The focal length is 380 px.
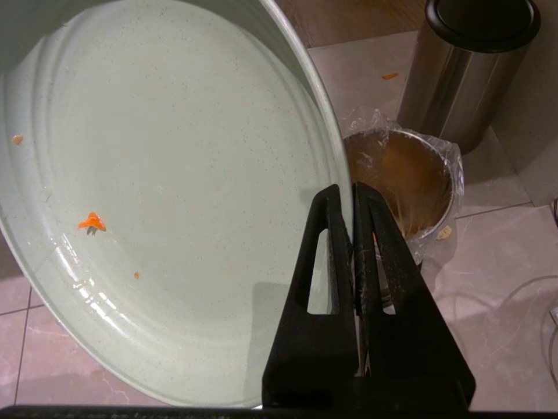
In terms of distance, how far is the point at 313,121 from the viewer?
13.5 centimetres

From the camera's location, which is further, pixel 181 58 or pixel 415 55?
pixel 415 55

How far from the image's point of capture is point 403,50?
107.8 cm

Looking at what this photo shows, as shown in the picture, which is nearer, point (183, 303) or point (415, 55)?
point (183, 303)

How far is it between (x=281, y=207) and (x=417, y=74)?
740mm

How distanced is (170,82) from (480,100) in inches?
29.16

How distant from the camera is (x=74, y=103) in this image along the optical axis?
0.187m

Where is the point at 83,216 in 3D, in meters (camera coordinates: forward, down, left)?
(0.208, 0.004, 0.102)

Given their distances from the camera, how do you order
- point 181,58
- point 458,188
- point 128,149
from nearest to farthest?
1. point 181,58
2. point 128,149
3. point 458,188

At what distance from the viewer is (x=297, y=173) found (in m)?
0.148

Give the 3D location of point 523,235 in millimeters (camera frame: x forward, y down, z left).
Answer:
(772, 59, -538)

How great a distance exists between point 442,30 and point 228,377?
2.300 ft

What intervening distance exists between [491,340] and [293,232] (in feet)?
2.345

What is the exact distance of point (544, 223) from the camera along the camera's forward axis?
2.555 ft

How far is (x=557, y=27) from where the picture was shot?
2.081 ft

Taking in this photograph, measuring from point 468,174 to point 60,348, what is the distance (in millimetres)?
956

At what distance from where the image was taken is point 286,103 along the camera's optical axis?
5.61 inches

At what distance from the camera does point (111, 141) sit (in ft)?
0.620

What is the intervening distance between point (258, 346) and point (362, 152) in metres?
0.458

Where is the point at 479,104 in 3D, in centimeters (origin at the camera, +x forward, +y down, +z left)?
(73.3, -21.7, -41.3)

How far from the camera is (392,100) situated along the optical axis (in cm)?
99.2

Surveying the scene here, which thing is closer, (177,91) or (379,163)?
(177,91)

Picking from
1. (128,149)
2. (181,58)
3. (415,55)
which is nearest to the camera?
(181,58)
